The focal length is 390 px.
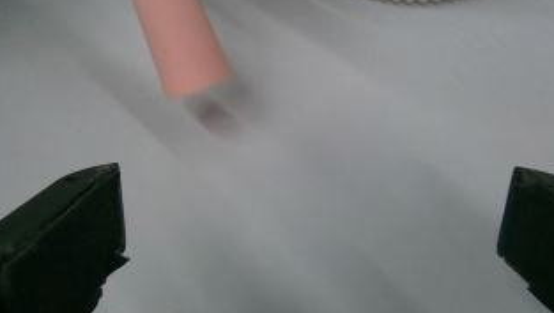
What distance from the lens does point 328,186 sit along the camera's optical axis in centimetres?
15.3

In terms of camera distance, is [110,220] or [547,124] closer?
[110,220]

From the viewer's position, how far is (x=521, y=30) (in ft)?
0.631

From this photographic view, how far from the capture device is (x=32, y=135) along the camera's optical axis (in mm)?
188

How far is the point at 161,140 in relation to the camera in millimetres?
176

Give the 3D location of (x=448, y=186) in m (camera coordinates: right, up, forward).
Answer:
(0.065, -0.011, 0.147)

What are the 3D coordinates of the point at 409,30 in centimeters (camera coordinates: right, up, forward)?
(7.0, 6.6, 20.1)

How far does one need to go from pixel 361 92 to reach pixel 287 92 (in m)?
0.035

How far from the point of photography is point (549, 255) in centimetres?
7.7

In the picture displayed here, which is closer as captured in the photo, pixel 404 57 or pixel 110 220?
pixel 110 220

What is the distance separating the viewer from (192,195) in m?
0.158

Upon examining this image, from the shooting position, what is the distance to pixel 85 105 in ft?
0.643

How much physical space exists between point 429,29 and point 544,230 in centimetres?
14.8

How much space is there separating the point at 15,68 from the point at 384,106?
0.210m

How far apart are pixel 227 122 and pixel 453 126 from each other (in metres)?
0.099

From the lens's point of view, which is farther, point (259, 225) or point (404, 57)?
point (404, 57)

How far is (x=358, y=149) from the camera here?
16.1 cm

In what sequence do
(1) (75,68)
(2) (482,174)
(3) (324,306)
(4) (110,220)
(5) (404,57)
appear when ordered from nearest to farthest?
(4) (110,220), (3) (324,306), (2) (482,174), (5) (404,57), (1) (75,68)

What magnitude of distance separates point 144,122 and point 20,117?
0.232ft

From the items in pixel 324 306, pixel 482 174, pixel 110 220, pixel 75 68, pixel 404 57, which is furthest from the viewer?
pixel 75 68

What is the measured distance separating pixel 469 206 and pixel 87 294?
0.418 ft

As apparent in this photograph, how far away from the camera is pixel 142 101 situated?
0.193 metres

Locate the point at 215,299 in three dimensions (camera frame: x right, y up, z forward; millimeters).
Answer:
(-21, -49, 133)
